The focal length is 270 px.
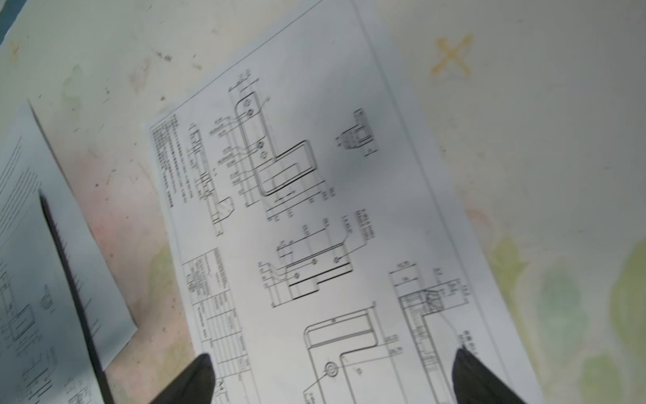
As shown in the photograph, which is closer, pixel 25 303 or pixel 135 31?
pixel 135 31

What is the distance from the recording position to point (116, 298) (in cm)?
24.2

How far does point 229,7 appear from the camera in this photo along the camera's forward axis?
0.704ft

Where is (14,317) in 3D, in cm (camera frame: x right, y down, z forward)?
(-34.1, 11.9, 30.1)

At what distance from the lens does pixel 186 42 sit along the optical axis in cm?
23.0

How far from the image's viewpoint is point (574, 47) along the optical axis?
130 millimetres

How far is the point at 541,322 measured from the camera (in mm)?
127

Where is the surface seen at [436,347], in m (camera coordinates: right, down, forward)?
(0.062, 0.074, 0.143)

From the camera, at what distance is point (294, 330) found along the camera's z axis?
0.575 ft

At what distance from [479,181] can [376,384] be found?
122 millimetres

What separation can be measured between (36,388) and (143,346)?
16.8cm

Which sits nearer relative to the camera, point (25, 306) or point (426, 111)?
point (426, 111)

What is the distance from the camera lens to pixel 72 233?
0.27 meters

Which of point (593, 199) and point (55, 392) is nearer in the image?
point (593, 199)

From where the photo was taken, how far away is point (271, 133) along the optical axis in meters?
0.19

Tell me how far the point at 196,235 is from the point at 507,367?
0.703ft
